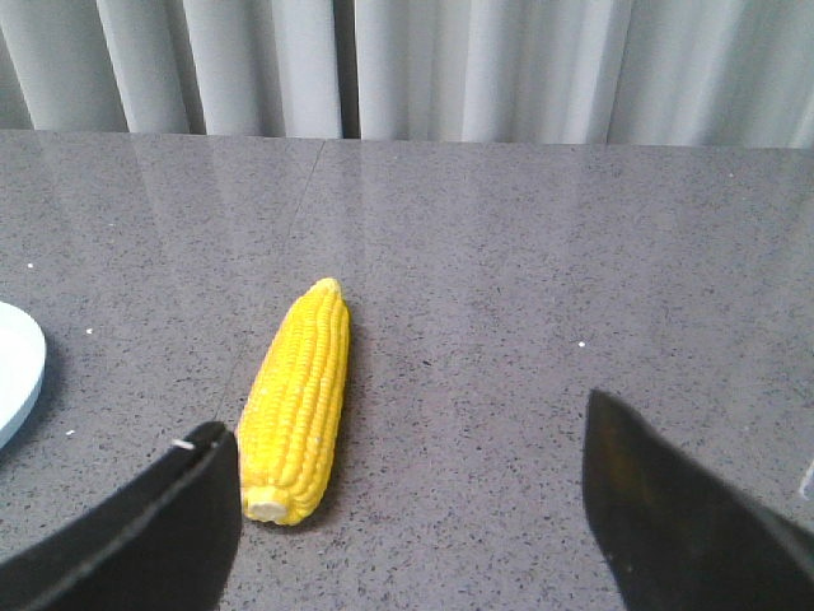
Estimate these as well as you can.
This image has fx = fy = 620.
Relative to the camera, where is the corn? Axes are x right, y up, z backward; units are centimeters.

(-5.6, -6.4, -30.8)

